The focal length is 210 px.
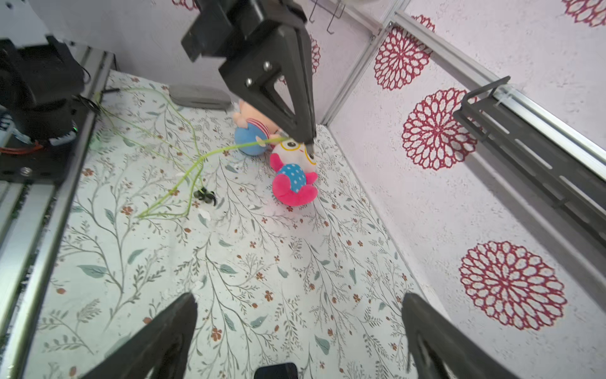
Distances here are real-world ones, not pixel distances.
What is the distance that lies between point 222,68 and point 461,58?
621 mm

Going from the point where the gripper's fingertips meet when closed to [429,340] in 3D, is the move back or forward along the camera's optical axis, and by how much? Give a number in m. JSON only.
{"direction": "back", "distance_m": 0.017}

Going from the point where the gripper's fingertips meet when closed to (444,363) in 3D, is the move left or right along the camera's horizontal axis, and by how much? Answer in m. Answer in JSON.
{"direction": "right", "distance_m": 0.048}

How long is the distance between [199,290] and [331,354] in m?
0.25

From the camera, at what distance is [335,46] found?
0.74 m

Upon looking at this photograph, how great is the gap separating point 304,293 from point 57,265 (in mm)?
363

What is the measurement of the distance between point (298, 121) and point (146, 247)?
313 mm

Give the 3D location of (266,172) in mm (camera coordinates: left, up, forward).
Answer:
(91, 34, 571)

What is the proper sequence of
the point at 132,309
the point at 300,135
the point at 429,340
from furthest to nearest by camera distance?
the point at 132,309 → the point at 300,135 → the point at 429,340

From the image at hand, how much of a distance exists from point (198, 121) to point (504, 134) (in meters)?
0.69

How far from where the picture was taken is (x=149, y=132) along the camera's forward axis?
46.2 cm

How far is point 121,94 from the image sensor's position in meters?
0.49

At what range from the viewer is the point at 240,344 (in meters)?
0.31

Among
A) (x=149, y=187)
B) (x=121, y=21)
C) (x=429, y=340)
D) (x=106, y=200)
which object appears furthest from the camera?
(x=121, y=21)

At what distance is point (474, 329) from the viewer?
0.52 m

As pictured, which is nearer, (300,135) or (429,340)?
(429,340)

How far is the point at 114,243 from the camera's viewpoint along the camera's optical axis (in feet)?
1.03

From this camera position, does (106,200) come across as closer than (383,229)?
Yes

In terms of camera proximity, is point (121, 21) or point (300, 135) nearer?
point (300, 135)

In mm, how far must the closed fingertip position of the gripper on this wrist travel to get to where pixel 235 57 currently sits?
172

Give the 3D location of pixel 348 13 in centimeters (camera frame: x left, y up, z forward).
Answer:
(-15.4, 51.6, 67.9)

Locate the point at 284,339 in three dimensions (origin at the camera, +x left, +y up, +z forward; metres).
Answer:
(0.027, -0.234, 0.346)

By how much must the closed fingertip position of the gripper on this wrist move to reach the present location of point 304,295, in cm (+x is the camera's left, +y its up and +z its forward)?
(-0.6, -14.6, 31.4)

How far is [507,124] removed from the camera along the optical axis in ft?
1.42

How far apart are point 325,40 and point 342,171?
1.370 feet

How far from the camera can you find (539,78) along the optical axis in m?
0.43

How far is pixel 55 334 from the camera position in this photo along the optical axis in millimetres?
238
